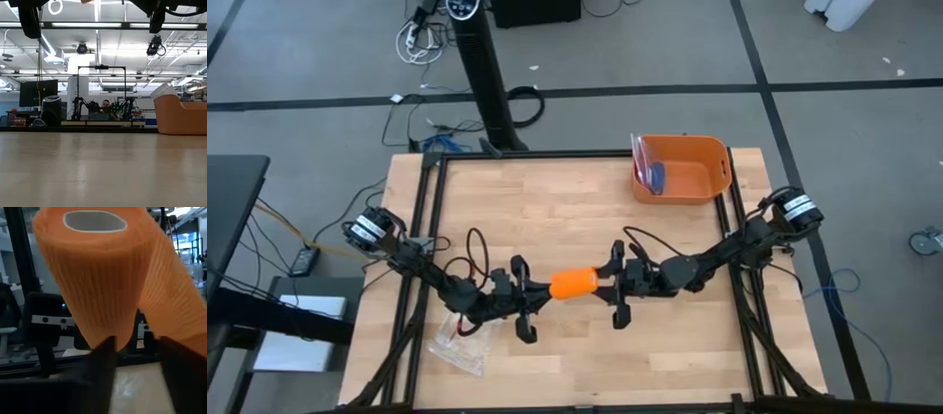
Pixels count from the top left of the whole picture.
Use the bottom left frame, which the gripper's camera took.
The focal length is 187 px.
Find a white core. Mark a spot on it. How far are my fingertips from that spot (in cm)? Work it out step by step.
Where the fingertips would meet: at (137, 343), depth ≈ 10.9 cm
White core: at (94, 221), depth ≈ 7.7 cm
Forward = object depth − fingertip depth = 7.7 − 10.9 = -3.2 cm
Right of the fingertips ≈ -2.1 cm
Down from the fingertips ≈ -5.6 cm
Straight-line distance = √(forward² + right² + down²) = √((-3.2)² + (-2.1)² + (-5.6)²) = 6.8 cm
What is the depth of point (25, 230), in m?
0.49
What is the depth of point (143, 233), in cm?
7.4
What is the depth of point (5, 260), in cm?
498.4
